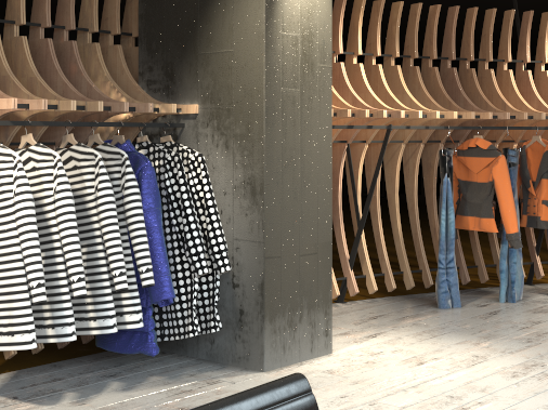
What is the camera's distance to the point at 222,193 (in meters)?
5.78

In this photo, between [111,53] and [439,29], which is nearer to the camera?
[111,53]

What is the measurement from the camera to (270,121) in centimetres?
556

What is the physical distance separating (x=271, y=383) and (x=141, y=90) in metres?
4.44

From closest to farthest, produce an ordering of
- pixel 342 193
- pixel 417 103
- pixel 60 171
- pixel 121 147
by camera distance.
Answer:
pixel 60 171 → pixel 121 147 → pixel 417 103 → pixel 342 193

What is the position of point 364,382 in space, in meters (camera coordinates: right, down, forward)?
(0.50, 0.97, 5.39)

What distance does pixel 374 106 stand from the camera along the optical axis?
7.75 metres

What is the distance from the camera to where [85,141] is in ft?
19.7

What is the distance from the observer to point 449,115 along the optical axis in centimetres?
753

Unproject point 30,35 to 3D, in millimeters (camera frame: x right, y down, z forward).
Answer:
(-1533, -1072, 6021)

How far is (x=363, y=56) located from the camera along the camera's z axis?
726 inches

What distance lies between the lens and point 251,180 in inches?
221

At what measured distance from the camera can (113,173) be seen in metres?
5.31

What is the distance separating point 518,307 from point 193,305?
323 centimetres

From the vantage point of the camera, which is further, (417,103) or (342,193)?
(342,193)

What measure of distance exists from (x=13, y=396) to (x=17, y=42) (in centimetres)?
209

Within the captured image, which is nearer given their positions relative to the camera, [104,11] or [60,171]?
[60,171]

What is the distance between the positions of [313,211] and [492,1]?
5.87 metres

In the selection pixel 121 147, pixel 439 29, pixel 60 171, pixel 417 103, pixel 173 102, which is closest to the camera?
pixel 60 171

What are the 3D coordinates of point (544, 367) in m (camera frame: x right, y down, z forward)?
(1.59, 0.95, 5.71)

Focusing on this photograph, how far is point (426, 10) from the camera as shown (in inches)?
455

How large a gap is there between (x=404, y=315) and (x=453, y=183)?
1.32 metres

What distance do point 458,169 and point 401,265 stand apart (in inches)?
37.4
